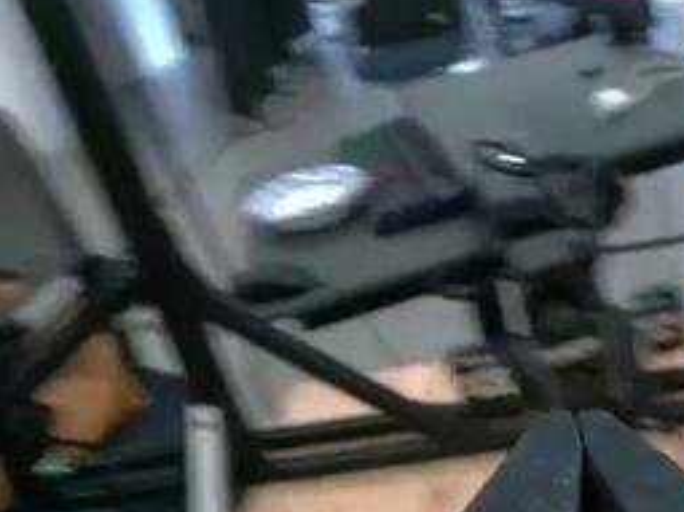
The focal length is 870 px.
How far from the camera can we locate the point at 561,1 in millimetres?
1256

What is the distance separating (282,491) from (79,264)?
380 mm

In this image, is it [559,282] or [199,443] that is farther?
[199,443]

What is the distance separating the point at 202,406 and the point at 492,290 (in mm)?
426

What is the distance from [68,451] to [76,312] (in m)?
0.16

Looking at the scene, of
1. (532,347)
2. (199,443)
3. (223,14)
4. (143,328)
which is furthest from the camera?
(223,14)

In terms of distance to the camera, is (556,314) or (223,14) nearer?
(556,314)

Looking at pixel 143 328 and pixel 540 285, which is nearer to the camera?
pixel 540 285

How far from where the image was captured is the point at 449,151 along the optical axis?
1287 mm

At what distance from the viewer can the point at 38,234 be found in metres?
1.60

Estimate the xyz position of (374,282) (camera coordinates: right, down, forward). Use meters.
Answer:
(0.046, 0.035, 1.138)

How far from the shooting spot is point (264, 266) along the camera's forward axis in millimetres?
1205

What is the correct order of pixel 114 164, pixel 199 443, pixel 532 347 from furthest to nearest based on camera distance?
pixel 199 443, pixel 114 164, pixel 532 347

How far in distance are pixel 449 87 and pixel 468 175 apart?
399 mm

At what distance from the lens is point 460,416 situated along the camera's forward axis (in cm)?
88.3

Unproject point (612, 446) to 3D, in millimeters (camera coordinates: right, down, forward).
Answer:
(29, 20, 89)

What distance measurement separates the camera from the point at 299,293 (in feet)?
3.79

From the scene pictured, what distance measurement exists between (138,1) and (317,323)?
5198 mm

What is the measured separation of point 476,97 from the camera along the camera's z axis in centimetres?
146.3

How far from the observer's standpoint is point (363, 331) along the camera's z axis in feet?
3.97

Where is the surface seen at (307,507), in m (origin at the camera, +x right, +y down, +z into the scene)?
(-0.031, 0.249, 0.871)

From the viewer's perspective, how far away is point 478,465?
84.5 cm

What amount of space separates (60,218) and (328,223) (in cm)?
55.9
